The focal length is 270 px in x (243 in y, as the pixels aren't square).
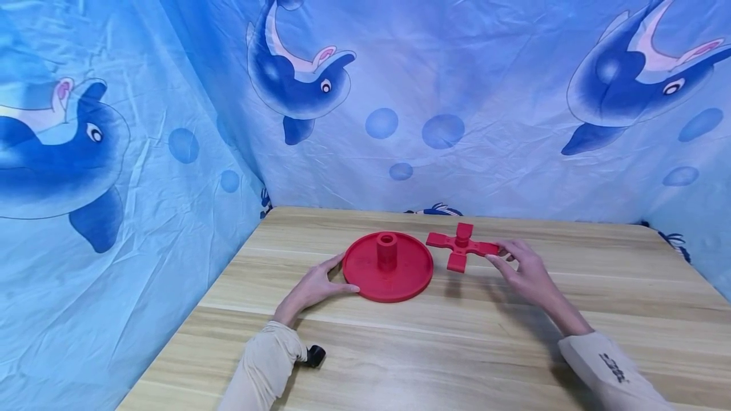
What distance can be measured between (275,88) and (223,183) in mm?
266

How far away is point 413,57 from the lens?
1.582 feet

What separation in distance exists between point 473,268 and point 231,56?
0.71m

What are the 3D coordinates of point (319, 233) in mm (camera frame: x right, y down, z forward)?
(-138, 84, 698)

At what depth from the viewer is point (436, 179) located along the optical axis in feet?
2.16

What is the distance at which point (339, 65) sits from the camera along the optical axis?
20.26 inches

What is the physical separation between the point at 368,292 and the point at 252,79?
1.816 ft

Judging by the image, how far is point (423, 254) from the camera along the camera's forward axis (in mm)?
602

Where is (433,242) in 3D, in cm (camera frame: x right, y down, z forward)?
(12.2, 8.1, 52.3)

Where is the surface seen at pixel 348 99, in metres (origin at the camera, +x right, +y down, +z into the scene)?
(-0.048, -0.247, 0.558)

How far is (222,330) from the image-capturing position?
0.49 m

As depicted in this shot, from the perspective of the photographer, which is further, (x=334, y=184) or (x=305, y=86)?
(x=334, y=184)

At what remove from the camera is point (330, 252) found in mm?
640

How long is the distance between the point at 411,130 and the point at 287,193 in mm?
407

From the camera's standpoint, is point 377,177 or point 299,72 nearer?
point 299,72

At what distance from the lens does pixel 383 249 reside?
1.760 feet

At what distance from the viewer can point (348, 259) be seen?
1.990 ft

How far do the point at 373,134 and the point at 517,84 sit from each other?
11.62 inches

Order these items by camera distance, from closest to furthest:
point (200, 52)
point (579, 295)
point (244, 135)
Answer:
point (579, 295) → point (200, 52) → point (244, 135)

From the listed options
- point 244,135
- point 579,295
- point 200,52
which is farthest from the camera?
point 244,135

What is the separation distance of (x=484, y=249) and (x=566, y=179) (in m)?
0.30

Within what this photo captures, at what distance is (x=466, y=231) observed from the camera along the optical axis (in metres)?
0.52

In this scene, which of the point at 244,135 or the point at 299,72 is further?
the point at 244,135
